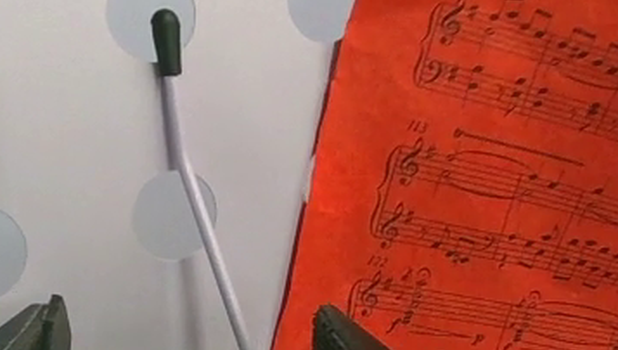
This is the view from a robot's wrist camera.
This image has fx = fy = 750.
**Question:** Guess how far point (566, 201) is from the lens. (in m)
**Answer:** 0.198 m.

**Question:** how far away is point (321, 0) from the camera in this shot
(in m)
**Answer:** 0.169 m.

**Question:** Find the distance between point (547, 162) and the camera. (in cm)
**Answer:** 19.3 cm.

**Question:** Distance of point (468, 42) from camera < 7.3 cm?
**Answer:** No.

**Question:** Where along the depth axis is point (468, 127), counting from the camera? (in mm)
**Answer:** 184 mm.

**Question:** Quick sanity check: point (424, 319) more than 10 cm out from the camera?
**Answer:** Yes.

